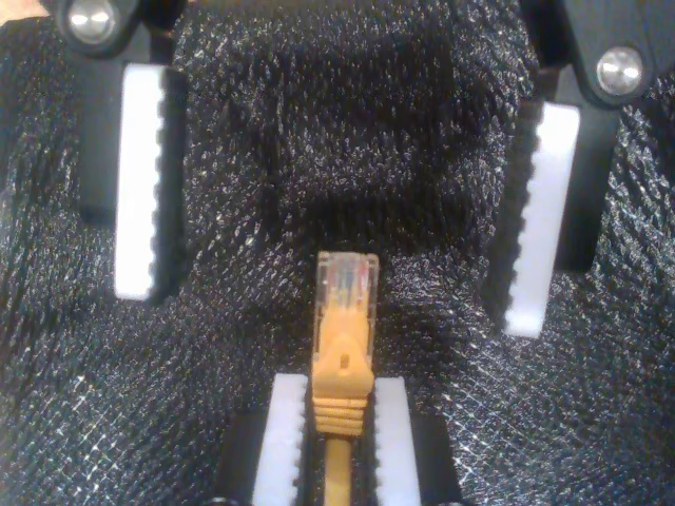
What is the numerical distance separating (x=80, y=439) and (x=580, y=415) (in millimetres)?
319

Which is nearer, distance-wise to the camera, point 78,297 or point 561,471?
point 561,471

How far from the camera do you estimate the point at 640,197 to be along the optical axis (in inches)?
15.94

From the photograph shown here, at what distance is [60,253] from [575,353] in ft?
1.127

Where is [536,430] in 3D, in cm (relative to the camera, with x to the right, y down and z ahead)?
(11.7, 11.0, 39.7)

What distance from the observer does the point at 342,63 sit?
43.1 centimetres

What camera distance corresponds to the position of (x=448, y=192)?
0.417 meters

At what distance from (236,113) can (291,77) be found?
44 mm

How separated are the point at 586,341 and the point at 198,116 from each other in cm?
29.1

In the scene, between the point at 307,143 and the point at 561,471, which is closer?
the point at 561,471

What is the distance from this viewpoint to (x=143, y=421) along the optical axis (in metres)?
0.420

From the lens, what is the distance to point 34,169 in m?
0.448

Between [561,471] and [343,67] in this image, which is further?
[343,67]

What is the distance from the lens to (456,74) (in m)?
0.424

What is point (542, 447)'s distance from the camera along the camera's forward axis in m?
0.396

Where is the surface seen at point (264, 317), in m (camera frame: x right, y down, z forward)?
(-0.053, 0.044, 0.419)

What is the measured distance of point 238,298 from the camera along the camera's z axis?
16.63 inches
